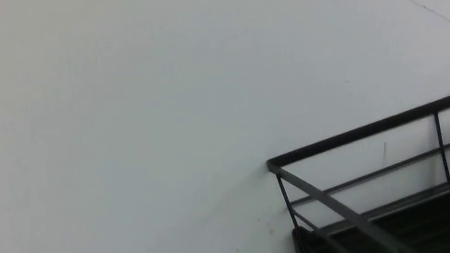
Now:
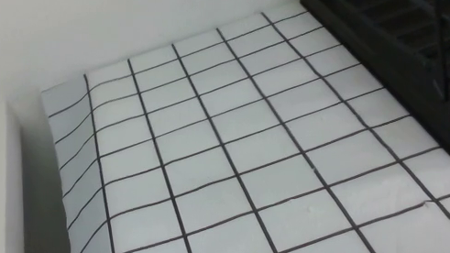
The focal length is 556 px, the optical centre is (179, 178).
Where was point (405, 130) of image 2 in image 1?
out of view
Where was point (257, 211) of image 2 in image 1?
out of view
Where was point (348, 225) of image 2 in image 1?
out of view
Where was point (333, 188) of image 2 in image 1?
out of view
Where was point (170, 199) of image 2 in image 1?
out of view
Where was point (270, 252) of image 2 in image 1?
out of view
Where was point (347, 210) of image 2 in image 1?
out of view
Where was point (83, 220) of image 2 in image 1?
out of view
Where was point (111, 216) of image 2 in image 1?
out of view
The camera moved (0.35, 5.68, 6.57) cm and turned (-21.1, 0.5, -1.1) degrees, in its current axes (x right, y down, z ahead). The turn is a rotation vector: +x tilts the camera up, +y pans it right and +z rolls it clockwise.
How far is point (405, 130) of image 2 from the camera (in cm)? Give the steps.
In image 1: out of view, so can't triangulate
Estimated depth ≈ 47.9 cm
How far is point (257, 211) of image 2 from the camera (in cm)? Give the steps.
In image 1: out of view, so can't triangulate
Estimated depth ≈ 45.1 cm
